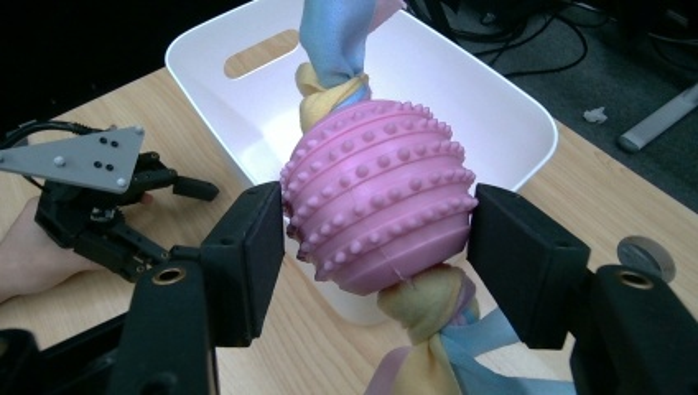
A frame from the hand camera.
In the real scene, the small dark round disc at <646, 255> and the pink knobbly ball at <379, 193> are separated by 39 cm, point to point.
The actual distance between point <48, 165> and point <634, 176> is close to 52 cm.
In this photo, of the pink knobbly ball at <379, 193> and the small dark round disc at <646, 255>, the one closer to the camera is the pink knobbly ball.
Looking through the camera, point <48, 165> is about 22 cm away.
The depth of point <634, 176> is 38 cm.
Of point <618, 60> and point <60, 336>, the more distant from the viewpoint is point <618, 60>.
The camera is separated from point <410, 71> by 32 cm.
